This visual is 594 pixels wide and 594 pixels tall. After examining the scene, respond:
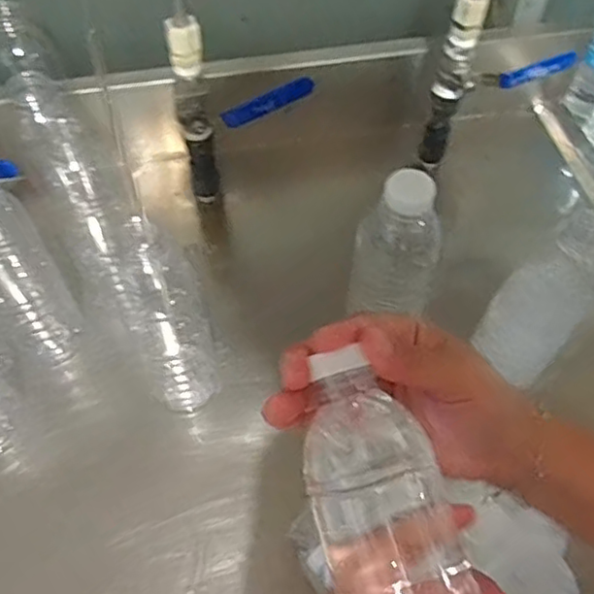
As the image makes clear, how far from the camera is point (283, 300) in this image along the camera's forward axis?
84.5 cm

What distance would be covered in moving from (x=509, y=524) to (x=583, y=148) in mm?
485

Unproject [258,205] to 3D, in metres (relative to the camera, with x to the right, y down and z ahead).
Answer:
(-0.050, -0.119, 0.818)

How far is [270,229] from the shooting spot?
0.829 meters

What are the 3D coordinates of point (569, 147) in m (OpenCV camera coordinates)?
(0.317, -0.175, 0.732)

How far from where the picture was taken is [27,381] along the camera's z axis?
1.913ft

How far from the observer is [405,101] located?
0.738 metres

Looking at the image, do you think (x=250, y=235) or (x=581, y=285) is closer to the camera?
(x=581, y=285)

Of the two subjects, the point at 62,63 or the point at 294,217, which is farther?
the point at 294,217

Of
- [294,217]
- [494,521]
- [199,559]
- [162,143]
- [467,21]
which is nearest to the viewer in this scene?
[494,521]

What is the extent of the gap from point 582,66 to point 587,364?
357 millimetres

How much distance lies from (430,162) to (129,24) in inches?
14.39

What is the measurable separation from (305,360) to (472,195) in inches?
22.27

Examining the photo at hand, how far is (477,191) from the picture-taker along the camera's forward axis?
2.574 feet

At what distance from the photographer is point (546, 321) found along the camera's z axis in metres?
0.457

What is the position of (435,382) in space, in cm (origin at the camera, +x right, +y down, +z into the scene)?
(6.6, 4.1, 29.9)

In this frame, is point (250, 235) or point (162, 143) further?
point (250, 235)

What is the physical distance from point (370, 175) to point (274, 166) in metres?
0.123

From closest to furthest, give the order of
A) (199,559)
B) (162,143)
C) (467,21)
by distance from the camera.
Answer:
(199,559)
(467,21)
(162,143)

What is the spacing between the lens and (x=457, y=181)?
2.591 ft

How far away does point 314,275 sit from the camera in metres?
0.847

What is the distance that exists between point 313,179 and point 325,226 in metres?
0.064

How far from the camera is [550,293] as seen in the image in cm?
45.7
